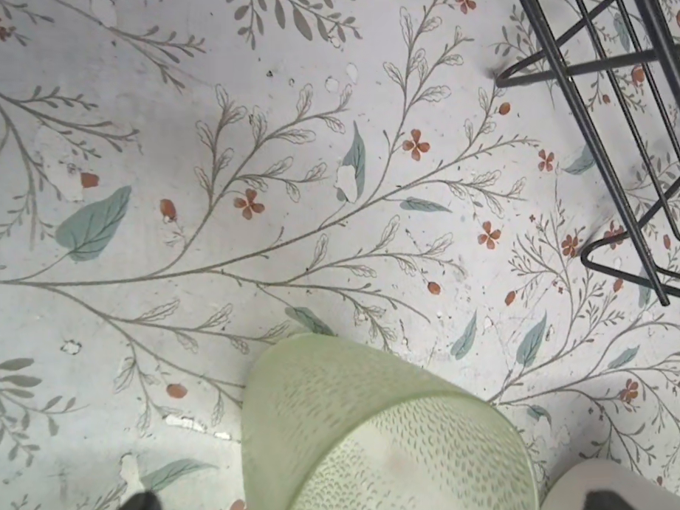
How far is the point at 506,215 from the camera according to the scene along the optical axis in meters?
0.27

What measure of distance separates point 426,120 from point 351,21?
57 mm

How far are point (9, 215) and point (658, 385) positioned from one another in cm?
36.9

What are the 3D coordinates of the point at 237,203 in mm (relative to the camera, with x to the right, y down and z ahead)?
(-44, -22, 220)

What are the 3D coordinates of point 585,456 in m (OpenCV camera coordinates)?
(0.153, 0.117, 0.299)

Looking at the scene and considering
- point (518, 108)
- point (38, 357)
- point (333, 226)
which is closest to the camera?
point (38, 357)

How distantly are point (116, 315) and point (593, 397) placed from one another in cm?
26.9

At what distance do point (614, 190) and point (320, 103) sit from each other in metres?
0.14

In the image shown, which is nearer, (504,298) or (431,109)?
(431,109)

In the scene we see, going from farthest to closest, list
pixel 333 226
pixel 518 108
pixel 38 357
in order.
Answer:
pixel 518 108
pixel 333 226
pixel 38 357

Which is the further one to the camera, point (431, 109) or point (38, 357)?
point (431, 109)

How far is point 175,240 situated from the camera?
213 mm

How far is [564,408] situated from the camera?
0.29 m

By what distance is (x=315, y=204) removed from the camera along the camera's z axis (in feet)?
0.76

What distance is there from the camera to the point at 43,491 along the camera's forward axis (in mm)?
206

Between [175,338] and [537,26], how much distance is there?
7.49 inches

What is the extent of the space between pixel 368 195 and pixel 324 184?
0.073 feet

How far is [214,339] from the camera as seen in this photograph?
222 millimetres

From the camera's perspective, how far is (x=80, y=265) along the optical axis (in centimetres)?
20.3

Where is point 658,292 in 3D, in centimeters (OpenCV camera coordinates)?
(15.1, 1.6, 22.2)

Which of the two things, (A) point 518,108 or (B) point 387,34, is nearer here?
(B) point 387,34

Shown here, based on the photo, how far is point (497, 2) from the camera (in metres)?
0.25

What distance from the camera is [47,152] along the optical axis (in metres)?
0.20
